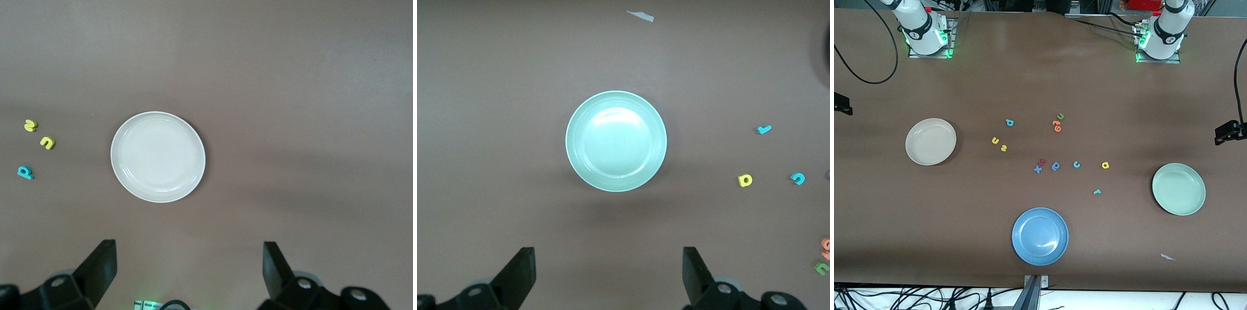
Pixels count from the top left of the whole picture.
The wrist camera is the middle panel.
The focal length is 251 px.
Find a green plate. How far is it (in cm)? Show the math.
Pixel: (616, 140)
Edges: (565, 141), (667, 141)
Apparent size = 667 - 565 = 102 px
True size ≈ 19.8 cm
Distance = focal length × true size / apparent size = 251 × 19.8 / 102 = 48.7 cm
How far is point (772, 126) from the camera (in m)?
0.51
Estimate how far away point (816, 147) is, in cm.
51.5
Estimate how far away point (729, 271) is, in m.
0.55
